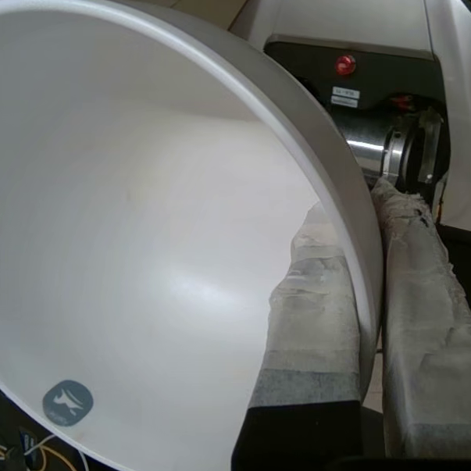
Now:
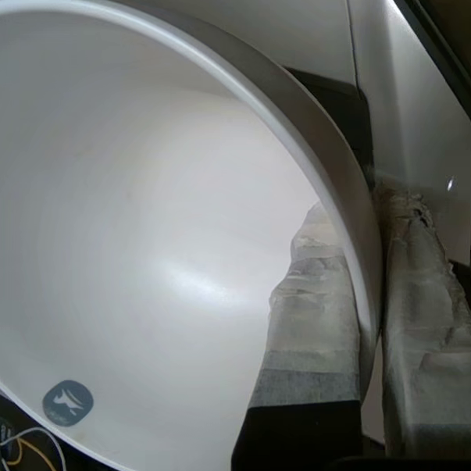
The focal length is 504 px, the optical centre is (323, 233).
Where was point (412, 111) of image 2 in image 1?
out of view
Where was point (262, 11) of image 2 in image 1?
[362, 10]
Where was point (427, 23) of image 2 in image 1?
out of view
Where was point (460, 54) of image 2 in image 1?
out of view
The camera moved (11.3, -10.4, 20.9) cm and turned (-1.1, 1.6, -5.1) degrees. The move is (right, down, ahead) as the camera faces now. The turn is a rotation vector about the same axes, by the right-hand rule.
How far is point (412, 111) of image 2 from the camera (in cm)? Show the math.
Match in image 1: out of view, so can't triangulate
Estimated depth: about 42.0 cm
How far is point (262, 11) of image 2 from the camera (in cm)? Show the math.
Match in image 1: (362, 10)
Lens distortion: small
Corrected for the turn = (362, 10) rotated by (1.1, -1.6, 5.1) degrees = (368, 3)
Shift in x = 368 - 262 = 106 px
Pixels from centre = 368 - 323 = 45 px
Depth = (focal length * move right - pixels from centre * move ahead) / shift = (504 * 11.3 - 45 * 20.9) / 106 = (5695.2 - 940.5) / 106 = 4754.7 / 106 = 44.9 cm
